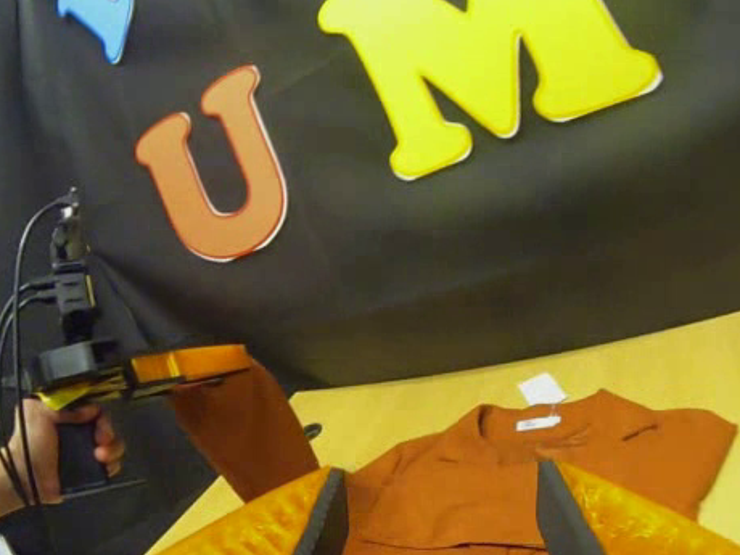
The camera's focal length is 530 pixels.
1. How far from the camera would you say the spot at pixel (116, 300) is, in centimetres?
about 103.2 centimetres
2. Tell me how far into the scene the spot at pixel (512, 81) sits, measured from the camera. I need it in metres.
about 0.552 metres
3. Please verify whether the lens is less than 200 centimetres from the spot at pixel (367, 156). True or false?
true
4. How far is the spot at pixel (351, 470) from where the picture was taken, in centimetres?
about 69.3 centimetres
